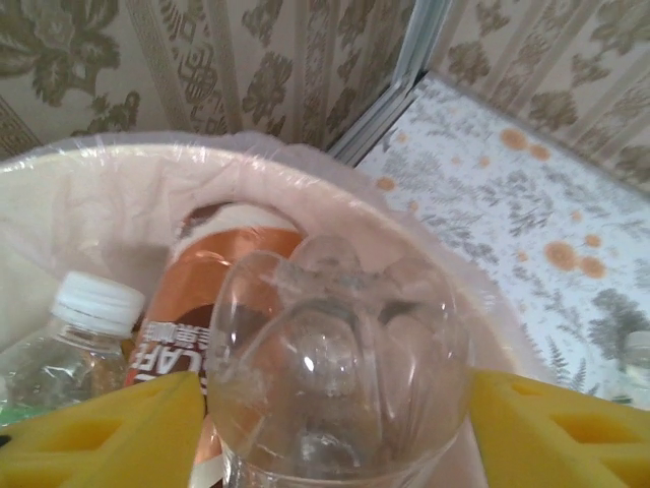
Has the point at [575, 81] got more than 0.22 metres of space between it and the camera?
Yes

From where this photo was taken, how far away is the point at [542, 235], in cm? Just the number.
50

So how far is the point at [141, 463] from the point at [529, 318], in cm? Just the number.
47

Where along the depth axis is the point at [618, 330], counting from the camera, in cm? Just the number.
46

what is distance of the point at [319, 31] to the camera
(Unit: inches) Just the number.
15

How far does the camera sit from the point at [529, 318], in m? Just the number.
0.45

